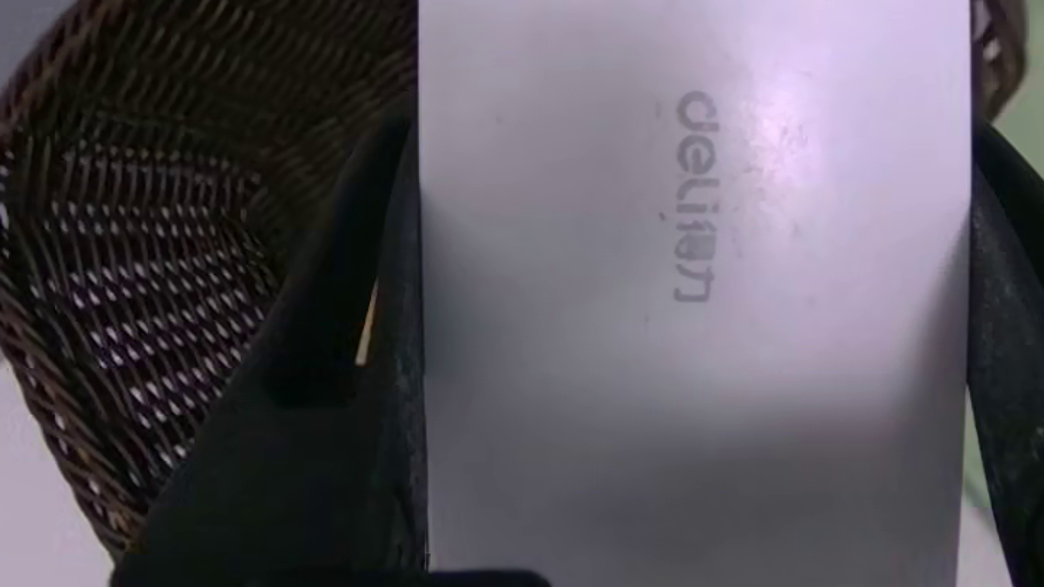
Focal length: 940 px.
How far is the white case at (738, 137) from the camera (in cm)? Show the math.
Physical size: about 6.7 cm
Opposite edges: (421, 137), (969, 137)
Apparent size = 969 - 421 = 548 px
Distance from the camera = focal length * physical size / apparent size = 940 * 6.7 / 548 = 11.5 cm
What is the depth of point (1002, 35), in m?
0.199
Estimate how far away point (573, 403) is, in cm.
11.6
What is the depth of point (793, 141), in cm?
11.2
